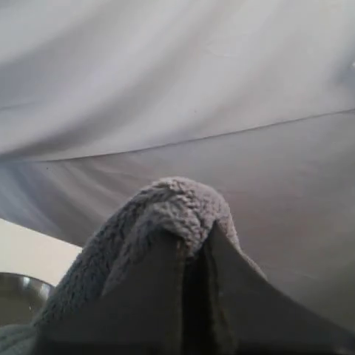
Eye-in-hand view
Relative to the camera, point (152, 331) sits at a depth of 57 mm.
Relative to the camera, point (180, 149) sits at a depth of 988 mm.
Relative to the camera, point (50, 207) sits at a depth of 1221 mm.
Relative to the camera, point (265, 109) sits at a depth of 872 mm.
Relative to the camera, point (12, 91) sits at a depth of 1039 mm.
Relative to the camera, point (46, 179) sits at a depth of 1177 mm.
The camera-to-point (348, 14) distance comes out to 728 mm.
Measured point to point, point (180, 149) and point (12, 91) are 504 mm apart.
